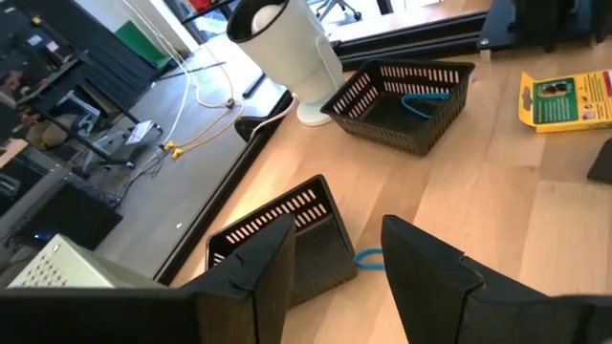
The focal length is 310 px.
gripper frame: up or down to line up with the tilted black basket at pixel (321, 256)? down
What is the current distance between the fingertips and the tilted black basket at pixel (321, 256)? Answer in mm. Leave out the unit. 231
